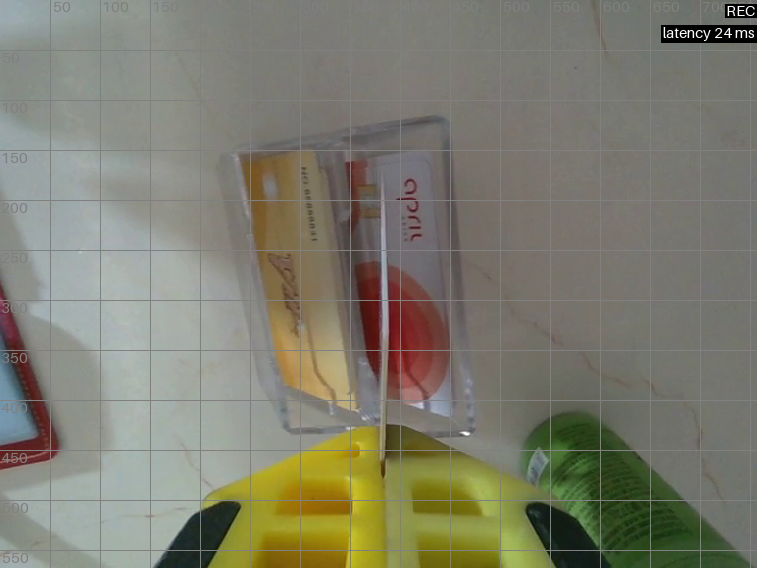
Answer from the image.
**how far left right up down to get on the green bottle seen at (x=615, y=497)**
Move 87 millimeters to the right and 75 millimeters down to align with the green bottle seen at (x=615, y=497).

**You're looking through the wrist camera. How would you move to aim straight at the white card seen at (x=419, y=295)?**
Move 12 millimeters to the right and 2 millimeters up.

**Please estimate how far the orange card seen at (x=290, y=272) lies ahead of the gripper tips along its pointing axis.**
Looks like 85 millimeters.

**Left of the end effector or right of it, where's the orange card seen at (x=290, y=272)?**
Hmm, left.

